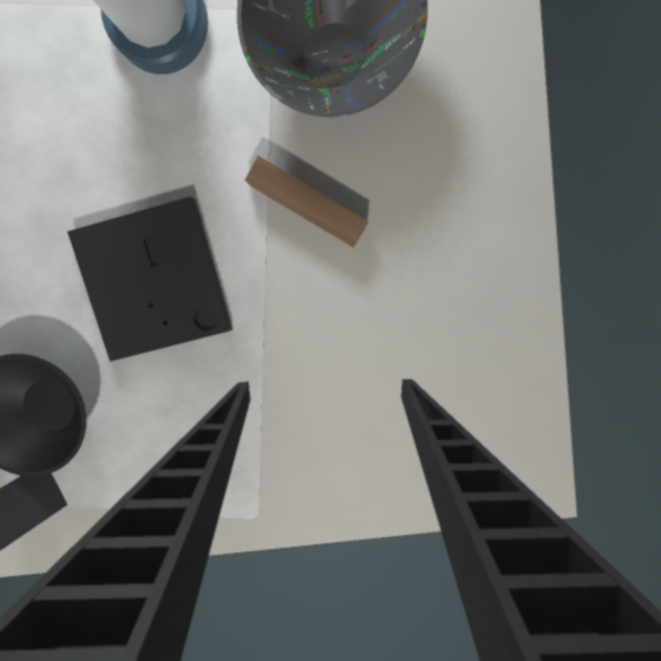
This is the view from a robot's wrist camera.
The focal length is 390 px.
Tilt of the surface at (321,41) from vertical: 90 degrees
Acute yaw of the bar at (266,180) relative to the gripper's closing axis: 31 degrees
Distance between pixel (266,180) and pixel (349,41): 14.5 cm
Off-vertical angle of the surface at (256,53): 36 degrees
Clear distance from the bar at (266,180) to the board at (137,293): 5.5 cm
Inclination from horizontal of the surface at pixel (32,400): 0 degrees
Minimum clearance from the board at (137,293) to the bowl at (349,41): 11.7 cm
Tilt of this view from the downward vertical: 8 degrees
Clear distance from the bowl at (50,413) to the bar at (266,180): 24.8 cm
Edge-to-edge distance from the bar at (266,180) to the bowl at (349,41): 5.1 cm
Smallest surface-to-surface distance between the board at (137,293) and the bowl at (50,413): 3.5 cm
